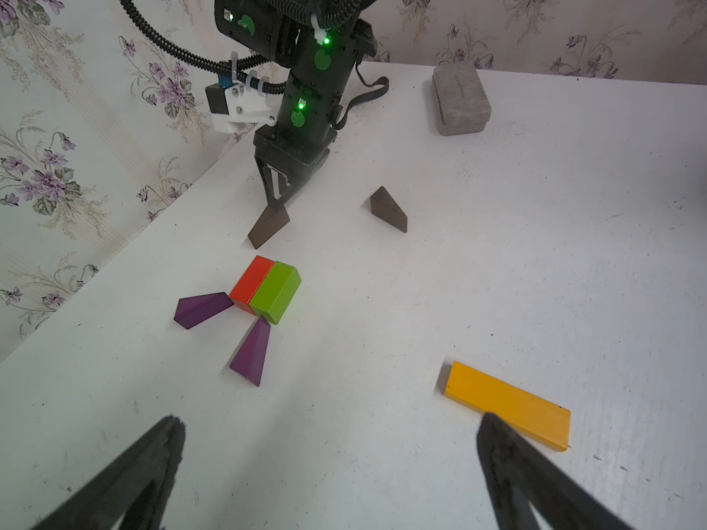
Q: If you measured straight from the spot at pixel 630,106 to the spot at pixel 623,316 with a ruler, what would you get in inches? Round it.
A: 13
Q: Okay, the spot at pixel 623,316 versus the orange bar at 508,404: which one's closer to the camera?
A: orange bar at 508,404
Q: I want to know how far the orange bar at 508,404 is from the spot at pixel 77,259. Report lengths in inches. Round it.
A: 23
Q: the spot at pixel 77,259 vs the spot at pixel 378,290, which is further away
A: spot at pixel 77,259
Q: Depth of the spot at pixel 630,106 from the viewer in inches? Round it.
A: 18
